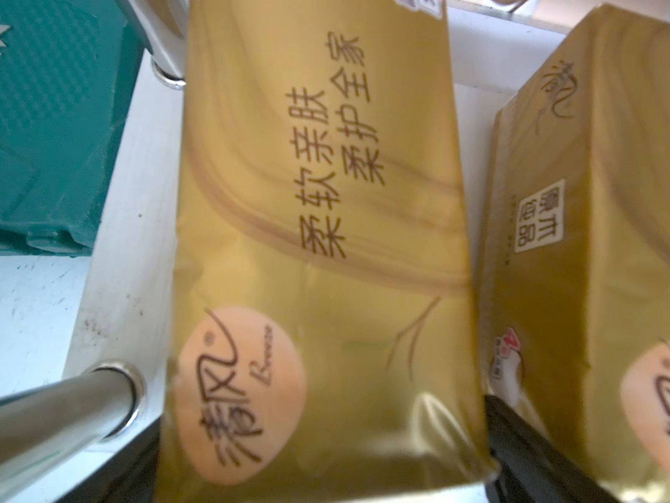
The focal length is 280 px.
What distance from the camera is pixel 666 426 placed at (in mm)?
72

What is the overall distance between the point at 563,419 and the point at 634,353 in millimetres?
26

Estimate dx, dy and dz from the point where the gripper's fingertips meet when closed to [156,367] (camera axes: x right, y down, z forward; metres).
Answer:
(-0.081, -0.002, 0.031)

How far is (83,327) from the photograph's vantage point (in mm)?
126

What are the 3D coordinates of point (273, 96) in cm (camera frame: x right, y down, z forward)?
(-1.5, -3.6, 7.0)

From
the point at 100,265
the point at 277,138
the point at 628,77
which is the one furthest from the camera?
the point at 100,265

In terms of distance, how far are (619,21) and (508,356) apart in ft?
0.407

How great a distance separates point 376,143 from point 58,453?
0.416 ft

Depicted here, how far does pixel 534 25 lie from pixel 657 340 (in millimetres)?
317

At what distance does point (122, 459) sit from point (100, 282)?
0.295 ft

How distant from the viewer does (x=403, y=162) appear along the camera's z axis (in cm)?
7.2

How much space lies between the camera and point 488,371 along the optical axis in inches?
4.80

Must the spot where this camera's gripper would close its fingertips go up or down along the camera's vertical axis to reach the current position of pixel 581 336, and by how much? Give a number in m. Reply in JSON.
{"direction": "up", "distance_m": 0.026}

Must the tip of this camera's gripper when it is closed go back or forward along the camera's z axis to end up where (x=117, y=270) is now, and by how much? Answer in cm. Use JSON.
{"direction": "forward", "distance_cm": 3.6}

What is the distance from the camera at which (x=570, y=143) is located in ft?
0.339

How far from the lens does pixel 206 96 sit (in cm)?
6.9

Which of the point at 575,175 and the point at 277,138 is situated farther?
the point at 575,175

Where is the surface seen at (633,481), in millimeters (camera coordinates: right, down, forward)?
(77, 55, 71)

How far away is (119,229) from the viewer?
135 mm

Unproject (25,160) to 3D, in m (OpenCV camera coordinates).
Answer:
(-0.152, -0.042, 0.141)

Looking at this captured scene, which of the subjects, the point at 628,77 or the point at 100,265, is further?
the point at 100,265

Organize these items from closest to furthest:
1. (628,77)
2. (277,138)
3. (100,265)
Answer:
(277,138) < (628,77) < (100,265)

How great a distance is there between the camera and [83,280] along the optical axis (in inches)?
7.41

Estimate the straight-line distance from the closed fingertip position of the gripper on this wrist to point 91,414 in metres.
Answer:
0.086

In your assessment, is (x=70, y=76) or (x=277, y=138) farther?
(x=70, y=76)

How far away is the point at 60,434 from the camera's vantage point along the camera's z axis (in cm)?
8.6

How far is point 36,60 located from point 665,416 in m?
0.290
